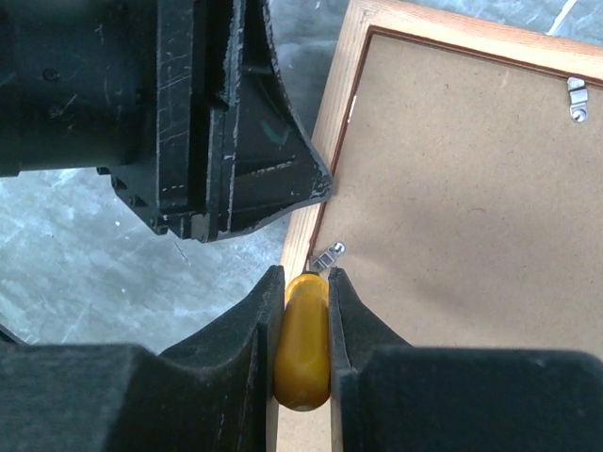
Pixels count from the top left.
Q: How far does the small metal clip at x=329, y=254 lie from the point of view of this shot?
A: about 23.1 centimeters
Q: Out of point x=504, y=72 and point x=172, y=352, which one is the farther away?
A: point x=504, y=72
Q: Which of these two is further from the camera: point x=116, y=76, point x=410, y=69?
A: point x=410, y=69
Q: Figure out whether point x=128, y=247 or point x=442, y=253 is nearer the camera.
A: point x=442, y=253
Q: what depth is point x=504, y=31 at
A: about 18.6 centimeters
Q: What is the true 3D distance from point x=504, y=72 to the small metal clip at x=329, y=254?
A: about 13.1 centimeters
